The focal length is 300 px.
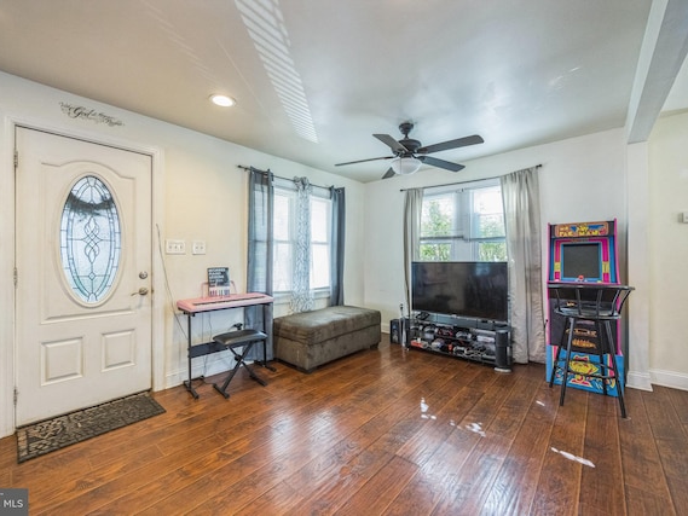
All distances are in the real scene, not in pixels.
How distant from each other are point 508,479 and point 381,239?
3.64 metres

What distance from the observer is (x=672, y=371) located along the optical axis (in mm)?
3043

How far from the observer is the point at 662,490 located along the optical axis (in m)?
1.71

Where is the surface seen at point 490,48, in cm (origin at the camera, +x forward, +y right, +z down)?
(193, 91, -131)

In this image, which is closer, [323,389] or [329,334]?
[323,389]

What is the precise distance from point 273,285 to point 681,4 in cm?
371

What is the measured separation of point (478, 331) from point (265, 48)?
3580mm

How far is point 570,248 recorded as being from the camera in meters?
3.17

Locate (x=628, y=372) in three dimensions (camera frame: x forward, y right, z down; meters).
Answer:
(3.07, 2.76, 1.12)

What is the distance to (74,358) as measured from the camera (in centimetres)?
233

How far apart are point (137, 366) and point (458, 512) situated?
108 inches

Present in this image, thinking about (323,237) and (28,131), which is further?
(323,237)

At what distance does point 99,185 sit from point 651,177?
16.9 feet

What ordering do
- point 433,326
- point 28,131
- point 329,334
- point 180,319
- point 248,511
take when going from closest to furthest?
point 248,511 < point 28,131 < point 180,319 < point 329,334 < point 433,326

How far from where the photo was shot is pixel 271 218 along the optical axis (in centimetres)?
359

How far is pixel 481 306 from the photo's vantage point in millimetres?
3754

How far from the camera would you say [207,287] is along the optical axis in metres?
3.15

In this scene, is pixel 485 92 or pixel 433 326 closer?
pixel 485 92

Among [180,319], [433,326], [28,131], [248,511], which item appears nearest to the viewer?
[248,511]

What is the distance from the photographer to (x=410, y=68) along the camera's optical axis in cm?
210

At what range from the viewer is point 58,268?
2.27 meters

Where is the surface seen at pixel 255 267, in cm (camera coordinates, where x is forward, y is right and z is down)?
(350, -105, 11)

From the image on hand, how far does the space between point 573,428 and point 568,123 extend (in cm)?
276
